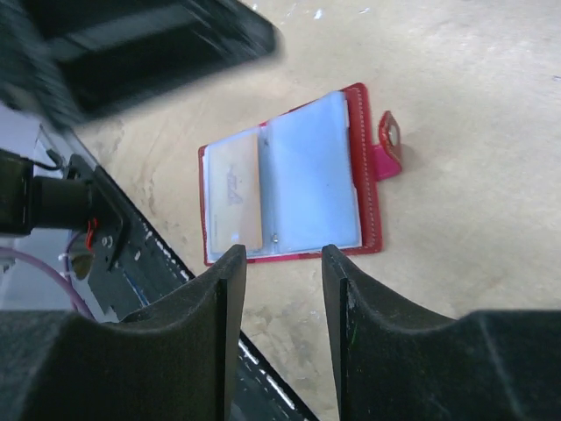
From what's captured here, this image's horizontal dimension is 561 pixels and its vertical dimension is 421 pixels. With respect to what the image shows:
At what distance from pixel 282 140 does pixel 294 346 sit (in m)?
0.14

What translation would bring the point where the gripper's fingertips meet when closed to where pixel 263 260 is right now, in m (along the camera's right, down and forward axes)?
(-0.016, 0.018, 0.105)

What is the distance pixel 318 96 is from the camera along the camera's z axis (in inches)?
9.11

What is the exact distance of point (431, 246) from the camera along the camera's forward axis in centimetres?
17.9

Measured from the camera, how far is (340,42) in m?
0.22

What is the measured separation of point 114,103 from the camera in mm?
115

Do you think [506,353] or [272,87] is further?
[272,87]

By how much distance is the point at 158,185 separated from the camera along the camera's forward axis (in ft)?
1.17

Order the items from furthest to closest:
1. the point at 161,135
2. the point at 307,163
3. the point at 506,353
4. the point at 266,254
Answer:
the point at 161,135 > the point at 266,254 > the point at 307,163 > the point at 506,353

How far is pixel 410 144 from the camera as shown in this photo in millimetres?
189

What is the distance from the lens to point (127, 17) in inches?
4.39

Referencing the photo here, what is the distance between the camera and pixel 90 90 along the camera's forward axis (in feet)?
0.37

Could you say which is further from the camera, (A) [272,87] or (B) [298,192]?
(A) [272,87]

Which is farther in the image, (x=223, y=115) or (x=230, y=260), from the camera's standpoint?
(x=223, y=115)

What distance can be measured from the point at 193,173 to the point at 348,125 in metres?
0.17

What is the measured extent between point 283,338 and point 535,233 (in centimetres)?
16.2

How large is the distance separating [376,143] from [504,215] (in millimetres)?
77

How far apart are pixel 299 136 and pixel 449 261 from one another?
4.78 inches

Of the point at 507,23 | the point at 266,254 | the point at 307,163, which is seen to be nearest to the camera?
the point at 507,23

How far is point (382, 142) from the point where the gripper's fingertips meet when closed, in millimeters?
80

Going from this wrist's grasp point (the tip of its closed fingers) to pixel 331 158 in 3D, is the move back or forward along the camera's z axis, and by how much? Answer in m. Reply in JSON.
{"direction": "forward", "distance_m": 0.063}

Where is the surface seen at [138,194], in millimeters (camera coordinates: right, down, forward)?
(-164, -23, 381)

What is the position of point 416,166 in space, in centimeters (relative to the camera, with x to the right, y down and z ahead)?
(7.1, -2.7, 18.6)

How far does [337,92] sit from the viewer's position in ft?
0.70

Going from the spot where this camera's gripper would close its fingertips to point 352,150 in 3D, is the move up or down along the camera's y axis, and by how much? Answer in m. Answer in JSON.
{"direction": "up", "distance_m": 0.055}

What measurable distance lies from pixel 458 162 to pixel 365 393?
139 millimetres

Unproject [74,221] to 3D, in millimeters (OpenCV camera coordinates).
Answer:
(-256, 8, 412)
